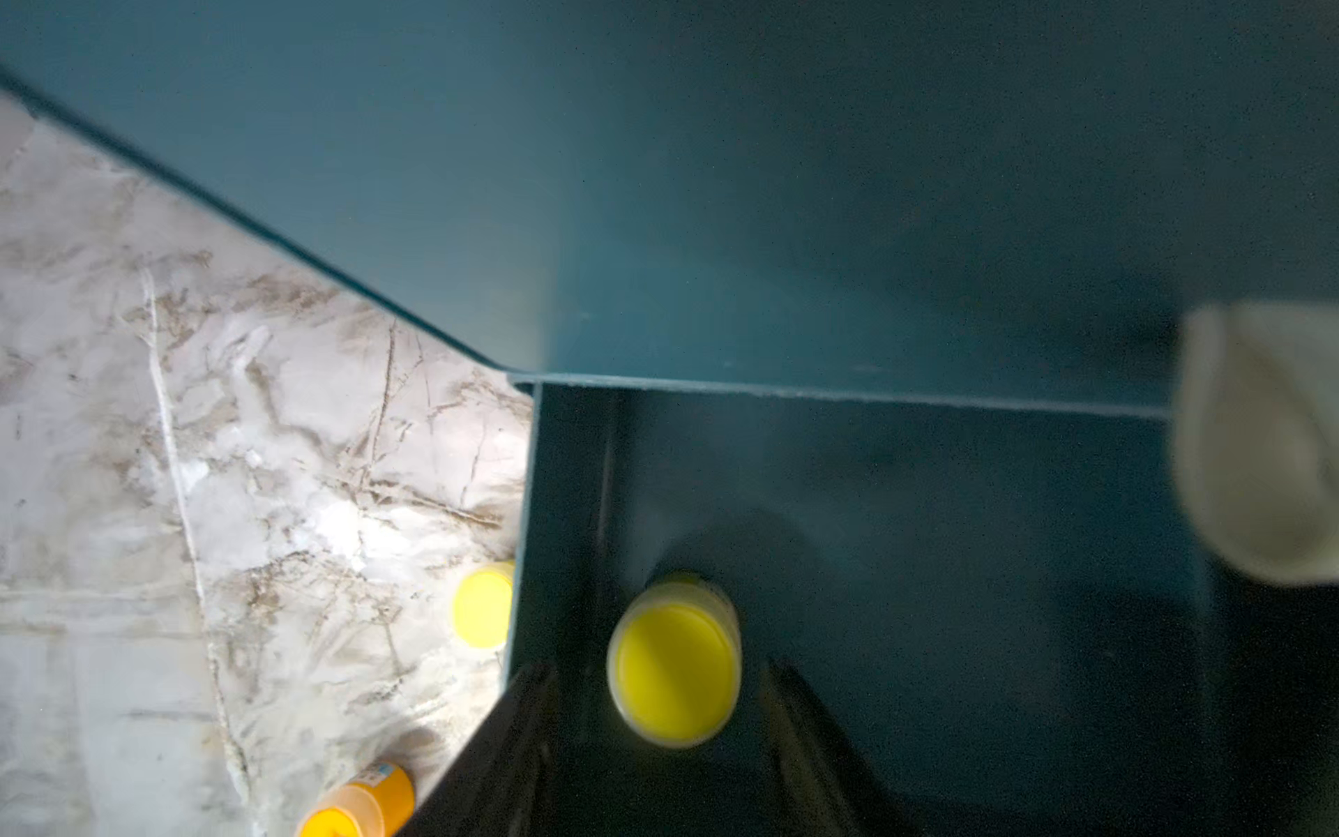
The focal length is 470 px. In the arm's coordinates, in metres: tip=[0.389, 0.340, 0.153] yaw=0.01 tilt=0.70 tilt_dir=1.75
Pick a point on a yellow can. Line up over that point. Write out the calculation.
Yellow can: at (676, 658)
Spot straight below the gripper: (674, 656)
Error right in the picture ≈ 0.000 m
Error up in the picture ≈ -0.001 m
Picture right, in the arm's axes = (cos(yaw), sin(yaw)) = (cos(0.01), sin(0.01)) = (1.000, 0.010)
Picture up, in the arm's axes = (-sin(yaw), cos(yaw)) = (-0.010, 1.000)
Move = error right × picture right + error up × picture up = 0.000 × (1.000, 0.010) + (-0.001) × (-0.010, 1.000) = (0.000, -0.001) m
Goal = tip + move = (0.389, 0.340) + (0.000, -0.001) = (0.389, 0.339) m
Distance to move = √(0.000² + (-0.001)²) = 0.001 m
Lined up before moving (within 0.02 m)? 0.001 < 0.02, so yes
